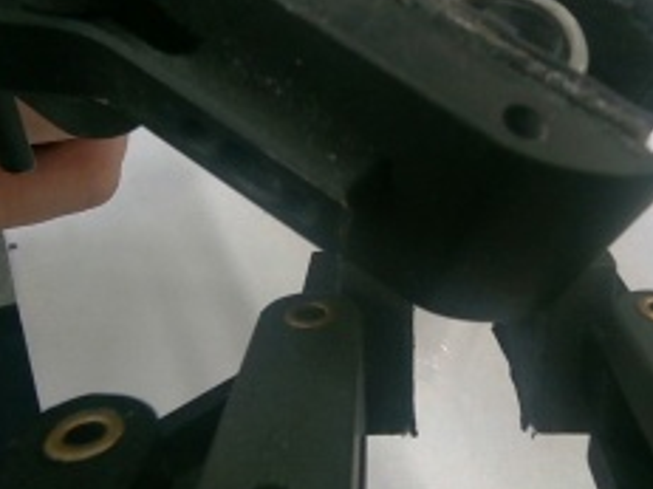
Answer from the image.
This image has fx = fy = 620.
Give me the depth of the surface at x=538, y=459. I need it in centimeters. 18.0 cm
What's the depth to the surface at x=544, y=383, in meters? 0.089 m
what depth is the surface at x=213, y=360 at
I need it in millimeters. 225 mm
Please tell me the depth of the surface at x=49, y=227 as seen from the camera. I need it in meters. 0.280 m
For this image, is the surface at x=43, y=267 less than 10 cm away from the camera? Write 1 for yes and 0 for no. 0
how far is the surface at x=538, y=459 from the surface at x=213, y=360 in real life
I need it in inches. 4.5 in
